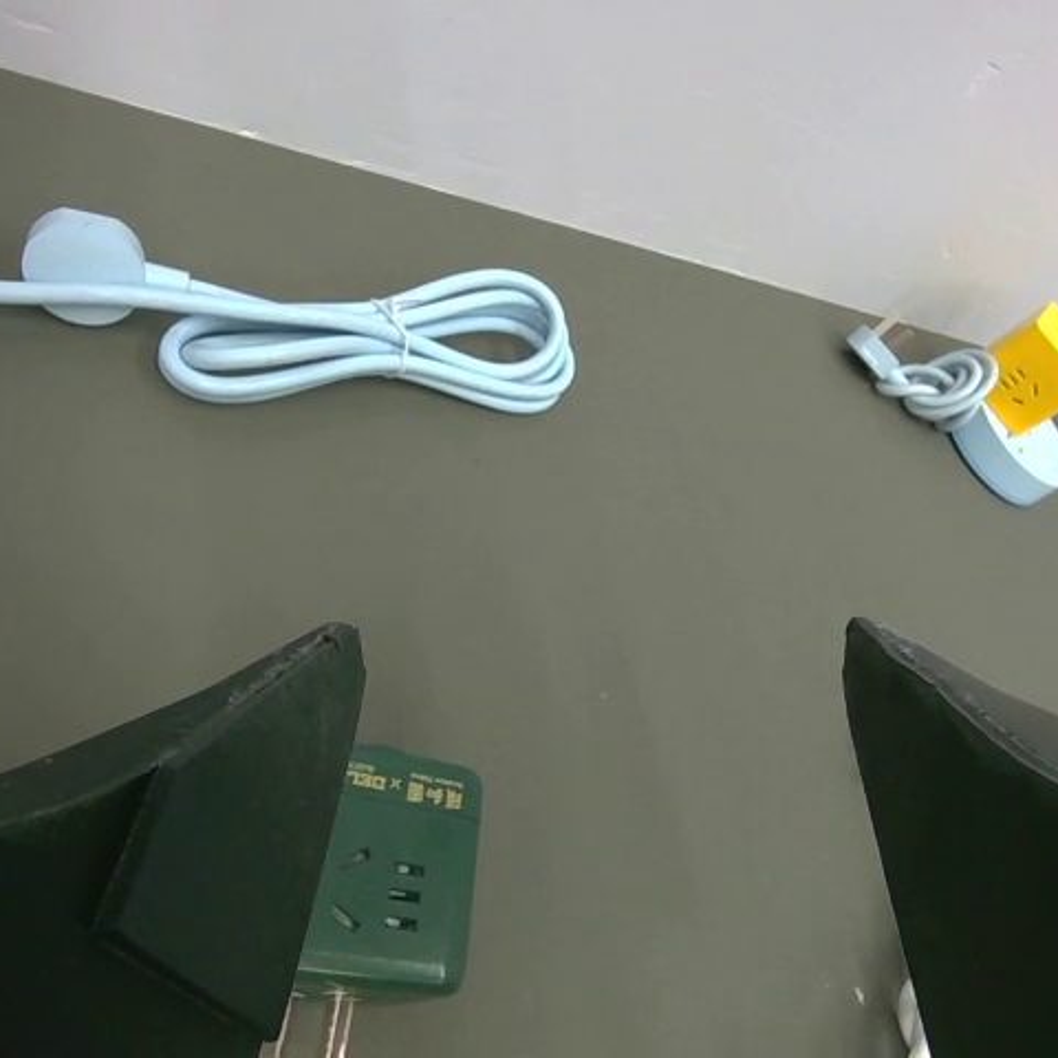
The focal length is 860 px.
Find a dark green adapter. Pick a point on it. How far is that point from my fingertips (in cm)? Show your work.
Where the fingertips would meet: pixel (598, 641), depth ≈ 14.9 cm
Dark green adapter: pixel (400, 904), depth ≈ 21.1 cm
Ahead = object depth − fingertip depth = 21.1 − 14.9 = 6.2 cm
Right of the fingertips ≈ -4.8 cm
Down from the fingertips ≈ 7.3 cm
Total distance = √(ahead² + right² + down²) = √(6.2² + (-4.8)² + 7.3²) = 10.7 cm
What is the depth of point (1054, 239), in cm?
60.5
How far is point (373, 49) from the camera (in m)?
0.364
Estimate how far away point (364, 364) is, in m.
0.334
